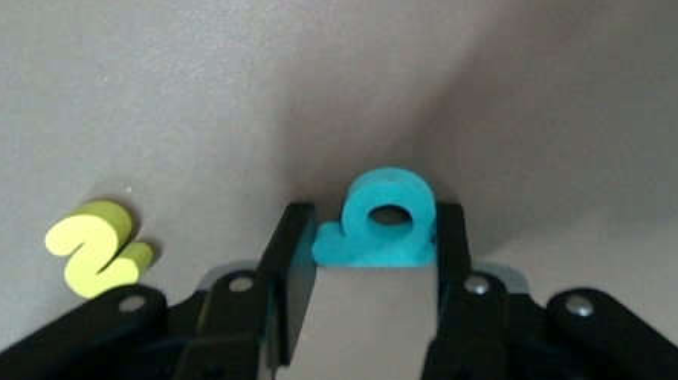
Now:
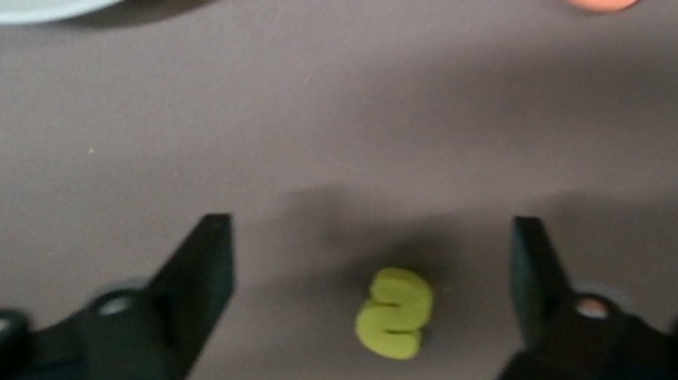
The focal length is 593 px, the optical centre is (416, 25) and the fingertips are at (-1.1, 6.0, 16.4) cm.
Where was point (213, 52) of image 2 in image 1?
out of view
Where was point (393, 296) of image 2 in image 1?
[72, 238]
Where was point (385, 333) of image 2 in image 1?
[97, 274]
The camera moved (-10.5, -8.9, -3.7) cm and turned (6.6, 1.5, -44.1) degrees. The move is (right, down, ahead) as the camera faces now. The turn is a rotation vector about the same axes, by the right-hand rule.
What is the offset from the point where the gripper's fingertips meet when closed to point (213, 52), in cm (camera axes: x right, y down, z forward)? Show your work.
In image 1: out of view, so can't triangulate
Estimated depth ≈ 19.3 cm
Right of the camera = (x − centre x) × depth ÷ focal length = (213 − 416) × 19.3 ÷ 593 = -6.6 cm
Down from the camera = (y − centre y) × depth ÷ focal length = (52 − 25) × 19.3 ÷ 593 = 0.9 cm
From the fingertips = (right, down, depth) − fingertips = (-6.6, 0.9, 19.3) − (-1.1, 6.0, 16.4) = (-5.5, -5.1, 2.9) cm
Between the fingers? no
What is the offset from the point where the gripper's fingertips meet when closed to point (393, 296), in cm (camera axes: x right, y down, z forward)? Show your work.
In image 1: (72, 238)
Lens distortion: small
With the camera's turn undone = (72, 238) rotated by (-6.6, -1.5, 44.1) degrees = (-34, -8)
Parallax in x = -34 − 393 = -427 px
Pixels from centre = -34 − 416 = -450 px
Depth = (focal length × move right − pixels from centre × move ahead) ÷ parallax = (593 × (-10.5) − (-450) × (-3.7)) ÷ (-427) = (-6226.5 − 1665) ÷ (-427) = -7891.5 ÷ (-427) = 18.5 cm
Right of the camera = (x − centre x) × depth ÷ focal length = (393 − 416) × 18.5 ÷ 593 = -0.7 cm
Down from the camera = (y − centre y) × depth ÷ focal length = (296 − 25) × 18.5 ÷ 593 = 8.5 cm
From the fingertips = (right, down, depth) − fingertips = (-0.7, 8.5, 18.5) − (-1.1, 6.0, 16.4) = (0.4, 2.5, 2.1) cm
Between the fingers? no
